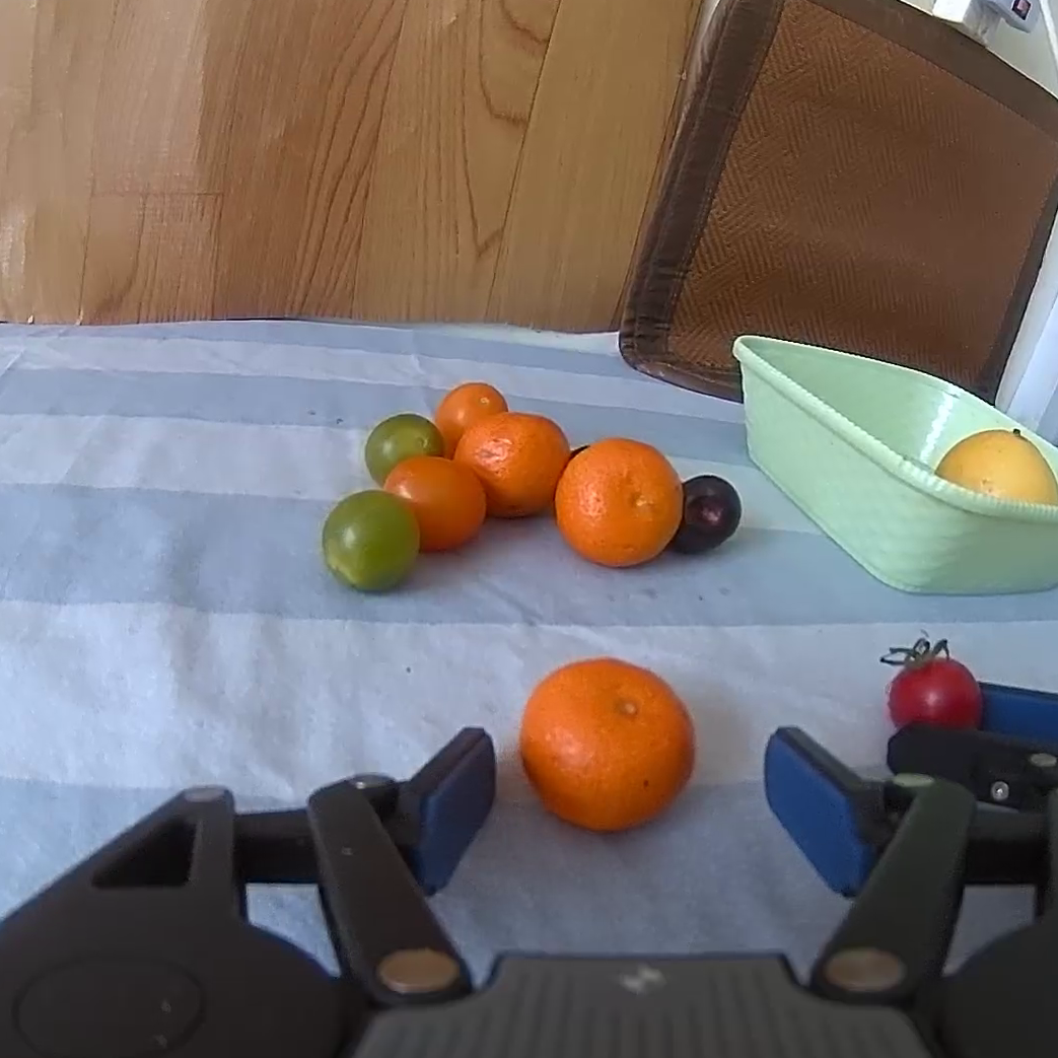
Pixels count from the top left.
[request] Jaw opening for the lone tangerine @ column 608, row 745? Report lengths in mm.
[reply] 37 millimeters, roughly.
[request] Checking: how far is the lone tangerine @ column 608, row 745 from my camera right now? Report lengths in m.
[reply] Around 0.149 meters.
